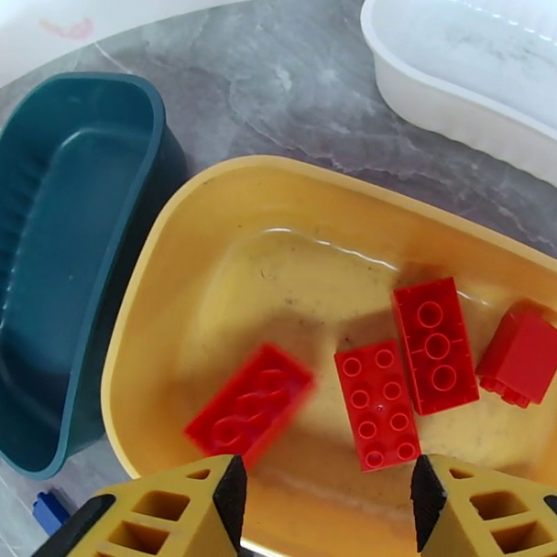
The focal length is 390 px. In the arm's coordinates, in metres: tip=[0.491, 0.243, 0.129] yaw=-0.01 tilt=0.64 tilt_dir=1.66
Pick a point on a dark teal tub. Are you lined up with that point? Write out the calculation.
Dark teal tub: at (85, 165)
Going straight down, the gripper lands at: (345, 413)
Gap right in the image ≈ -0.189 m
Gap up in the image ≈ 0.159 m
Image right, in the arm's axes = (cos(yaw), sin(yaw)) = (cos(-0.01), sin(-0.01)) = (1.000, -0.010)
Image up, in the arm's axes = (-sin(yaw), cos(yaw)) = (0.010, 1.000)
Move = gap right · image right + gap up · image up = -0.189 · (1.000, -0.010) + 0.159 · (0.010, 1.000) = (-0.187, 0.161) m
Goal = tip + move = (0.491, 0.243) + (-0.187, 0.161) = (0.304, 0.404) m
Length of the move = √((-0.187)² + 0.161²) = 0.247 m
Lined up (within 0.02 m)? 0.247 ≥ 0.02, so no
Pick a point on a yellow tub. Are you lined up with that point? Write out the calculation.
Yellow tub: at (287, 252)
Going straight down, the gripper lands at: (345, 413)
Gap right in the image ≈ -0.031 m
Gap up in the image ≈ 0.085 m
Image right, in the arm's axes = (cos(yaw), sin(yaw)) = (cos(-0.01), sin(-0.01)) = (1.000, -0.010)
Image up, in the arm's axes = (-sin(yaw), cos(yaw)) = (0.010, 1.000)
Move = gap right · image right + gap up · image up = -0.031 · (1.000, -0.010) + 0.085 · (0.010, 1.000) = (-0.030, 0.085) m
Goal = tip + move = (0.491, 0.243) + (-0.030, 0.085) = (0.461, 0.328) m
Length of the move = √((-0.030)² + 0.085²) = 0.090 m
Lined up (within 0.02 m)? 0.090 ≥ 0.02, so no
